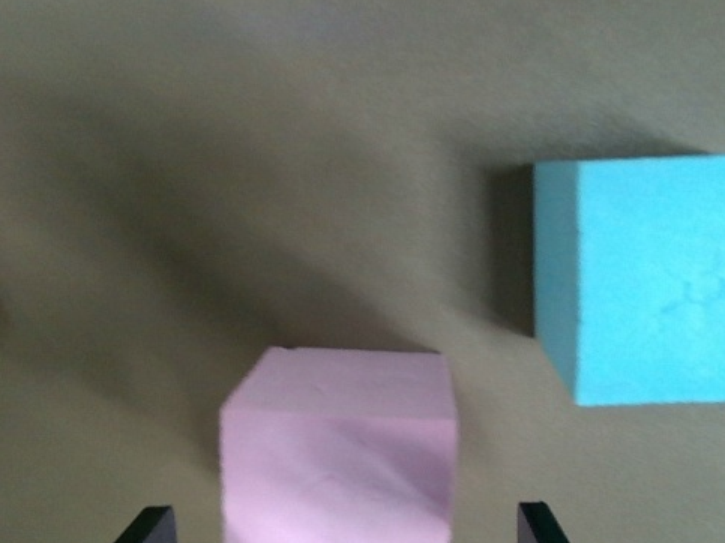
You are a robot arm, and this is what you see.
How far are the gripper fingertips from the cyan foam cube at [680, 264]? 10.9 centimetres.
